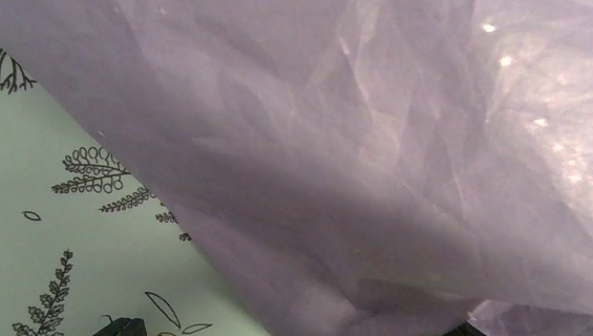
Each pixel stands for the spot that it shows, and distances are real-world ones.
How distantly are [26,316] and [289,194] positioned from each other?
0.190ft

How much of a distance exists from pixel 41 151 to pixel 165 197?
0.090ft

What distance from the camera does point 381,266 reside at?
104 mm

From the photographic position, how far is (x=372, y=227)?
0.336ft

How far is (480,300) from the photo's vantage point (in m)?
0.100

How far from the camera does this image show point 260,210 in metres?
0.104

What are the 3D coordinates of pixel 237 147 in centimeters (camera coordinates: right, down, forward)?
(-1.3, -0.4, 9.8)

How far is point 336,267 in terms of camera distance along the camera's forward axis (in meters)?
0.107

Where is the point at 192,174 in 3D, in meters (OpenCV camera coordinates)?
(-0.023, 0.002, 0.101)

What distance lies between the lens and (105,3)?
90 mm

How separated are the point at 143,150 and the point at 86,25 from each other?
1.08 inches

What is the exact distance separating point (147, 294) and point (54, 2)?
63 mm

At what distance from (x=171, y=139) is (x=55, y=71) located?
0.027m

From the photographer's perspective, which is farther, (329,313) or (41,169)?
(329,313)

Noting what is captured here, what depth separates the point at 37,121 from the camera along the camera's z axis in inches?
3.53

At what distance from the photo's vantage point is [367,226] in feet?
0.336

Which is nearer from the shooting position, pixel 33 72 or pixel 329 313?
pixel 33 72

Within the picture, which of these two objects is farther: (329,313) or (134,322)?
(329,313)

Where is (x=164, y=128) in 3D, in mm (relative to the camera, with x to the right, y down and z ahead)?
(-28, -8, 97)

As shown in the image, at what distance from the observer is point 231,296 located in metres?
0.110
